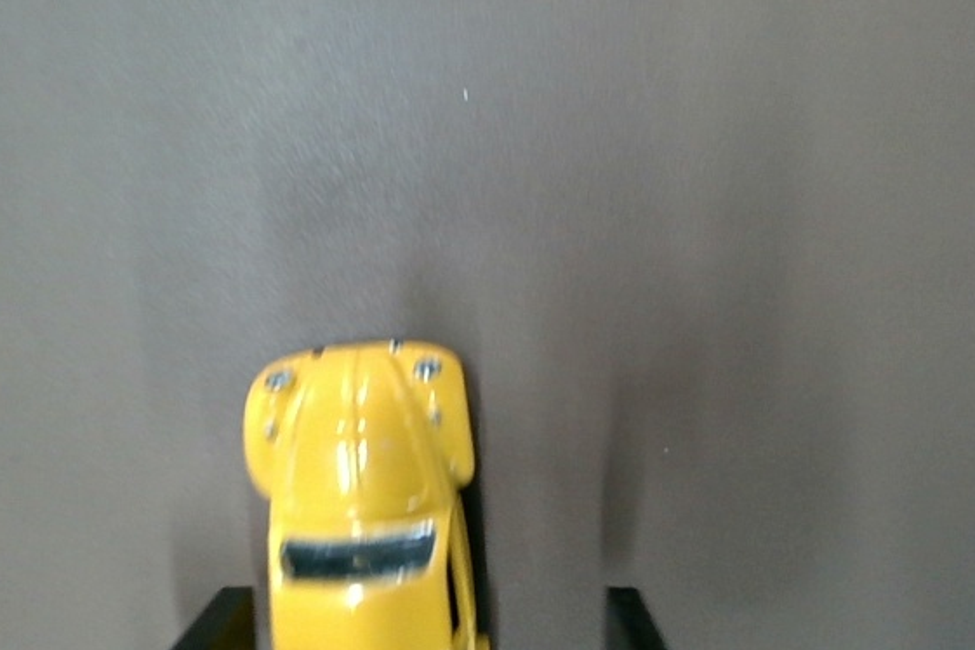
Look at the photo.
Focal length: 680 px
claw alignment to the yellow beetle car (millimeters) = left: 11 and up: 51
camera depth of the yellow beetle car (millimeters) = 126
